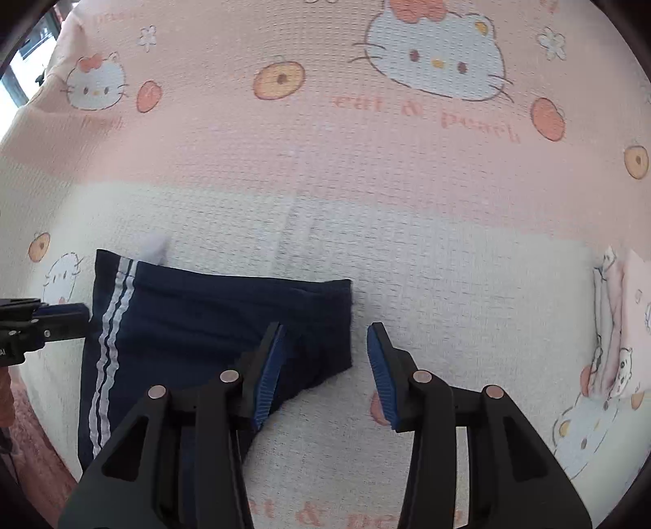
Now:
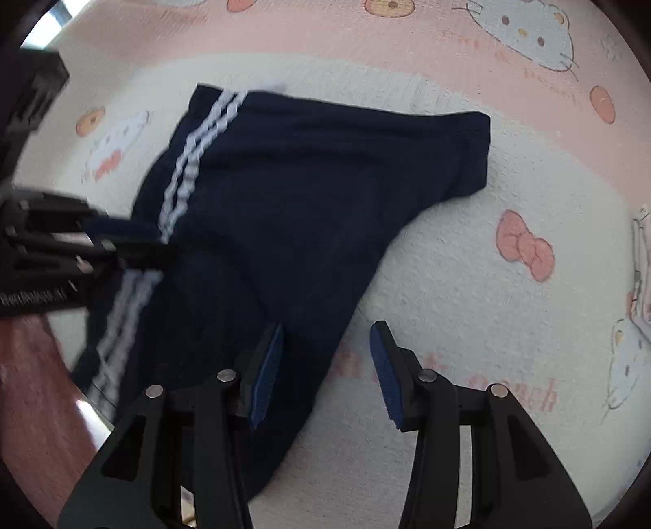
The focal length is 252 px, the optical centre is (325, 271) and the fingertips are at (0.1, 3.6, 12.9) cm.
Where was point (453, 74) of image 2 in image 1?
[341, 170]
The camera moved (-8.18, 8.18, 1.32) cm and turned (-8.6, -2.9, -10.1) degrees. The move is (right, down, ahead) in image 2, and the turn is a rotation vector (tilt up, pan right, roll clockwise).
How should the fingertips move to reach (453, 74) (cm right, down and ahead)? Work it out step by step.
Match in image 1: (341, 170)
Lens distortion: too large to triangulate
Depth ≈ 15.4 cm
Right of the camera ≈ 11.7 cm
Down from the camera ≈ -18.1 cm
From the fingertips = (right, down, depth) - fingertips = (11.7, -18.1, 15.4) - (0.1, 3.6, 12.9) = (11.6, -21.7, 2.5) cm
If I closed now, would that point be between the fingertips? no
